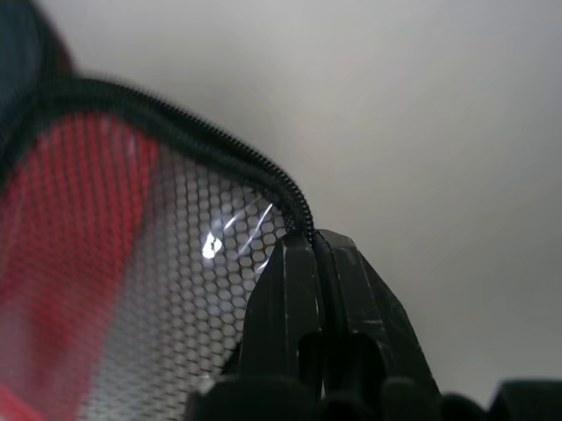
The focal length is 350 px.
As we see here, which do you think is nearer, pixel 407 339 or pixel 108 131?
pixel 407 339

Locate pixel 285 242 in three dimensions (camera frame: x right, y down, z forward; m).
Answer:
(0.001, 0.007, 0.080)

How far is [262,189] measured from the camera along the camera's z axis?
10.1 centimetres

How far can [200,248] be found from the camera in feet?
0.370

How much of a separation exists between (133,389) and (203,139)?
9.6 cm

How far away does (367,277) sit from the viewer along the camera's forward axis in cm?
7.0

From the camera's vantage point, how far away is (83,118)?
11.9 centimetres

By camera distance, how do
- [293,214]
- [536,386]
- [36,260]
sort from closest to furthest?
[536,386] < [293,214] < [36,260]

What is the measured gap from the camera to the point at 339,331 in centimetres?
6.2

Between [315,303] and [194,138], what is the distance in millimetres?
67

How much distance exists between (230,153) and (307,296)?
0.056 meters

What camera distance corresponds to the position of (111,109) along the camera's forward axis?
0.379ft

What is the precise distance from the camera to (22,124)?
4.91 inches

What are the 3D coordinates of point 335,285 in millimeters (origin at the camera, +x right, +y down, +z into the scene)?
(11, 14, 68)

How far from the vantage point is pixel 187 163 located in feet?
0.355

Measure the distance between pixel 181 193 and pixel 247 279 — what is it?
0.115 feet

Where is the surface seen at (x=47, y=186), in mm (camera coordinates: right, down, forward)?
(-87, -10, 128)

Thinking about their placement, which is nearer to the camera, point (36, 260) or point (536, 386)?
point (536, 386)

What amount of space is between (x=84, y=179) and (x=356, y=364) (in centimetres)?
11.3

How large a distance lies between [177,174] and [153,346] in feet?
0.208

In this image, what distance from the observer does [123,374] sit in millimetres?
128

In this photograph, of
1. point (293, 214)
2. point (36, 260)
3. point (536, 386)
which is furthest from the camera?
point (36, 260)

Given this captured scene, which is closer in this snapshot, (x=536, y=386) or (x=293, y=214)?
(x=536, y=386)
